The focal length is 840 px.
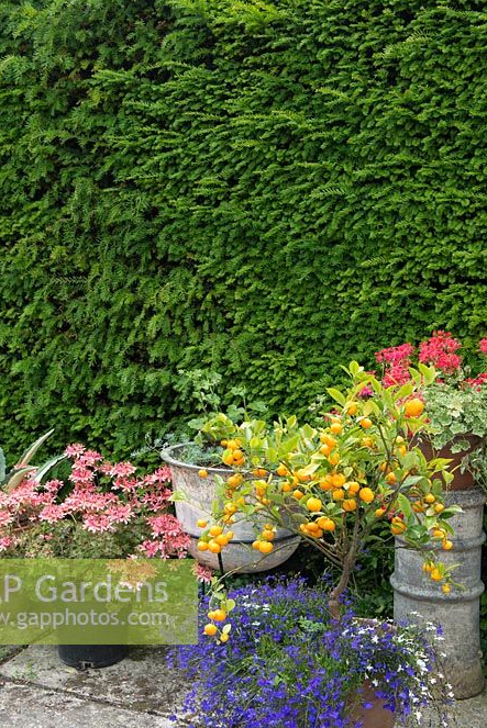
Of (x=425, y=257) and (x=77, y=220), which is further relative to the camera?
(x=77, y=220)

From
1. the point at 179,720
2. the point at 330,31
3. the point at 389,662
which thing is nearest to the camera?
the point at 389,662

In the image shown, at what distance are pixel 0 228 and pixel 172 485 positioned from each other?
1.80 m

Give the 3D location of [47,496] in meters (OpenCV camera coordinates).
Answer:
(-0.90, 0.62, 3.86)

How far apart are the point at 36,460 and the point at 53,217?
1.36m

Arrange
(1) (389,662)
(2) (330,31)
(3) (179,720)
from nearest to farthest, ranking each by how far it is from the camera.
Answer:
(1) (389,662) < (3) (179,720) < (2) (330,31)

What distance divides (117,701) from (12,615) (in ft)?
2.61

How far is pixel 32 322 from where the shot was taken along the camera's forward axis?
4.71 meters

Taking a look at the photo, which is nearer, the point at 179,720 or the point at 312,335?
the point at 179,720

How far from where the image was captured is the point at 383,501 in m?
2.77

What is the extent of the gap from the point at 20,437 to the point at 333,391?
2577 millimetres

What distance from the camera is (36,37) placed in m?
4.44

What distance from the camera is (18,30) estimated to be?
4.44 metres

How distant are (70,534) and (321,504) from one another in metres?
1.55

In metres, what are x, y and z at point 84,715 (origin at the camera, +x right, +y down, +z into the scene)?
(-0.63, 1.40, 3.29)

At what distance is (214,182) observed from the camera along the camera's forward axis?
409 cm

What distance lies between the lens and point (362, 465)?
270cm

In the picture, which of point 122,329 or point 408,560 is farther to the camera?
point 122,329

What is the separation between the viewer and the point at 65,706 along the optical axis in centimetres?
336

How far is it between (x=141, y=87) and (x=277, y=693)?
3.00 m

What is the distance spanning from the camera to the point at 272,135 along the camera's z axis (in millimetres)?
3979

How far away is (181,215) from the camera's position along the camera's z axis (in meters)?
4.21

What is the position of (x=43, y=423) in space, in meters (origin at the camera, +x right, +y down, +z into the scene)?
(-1.12, 0.33, 4.69)
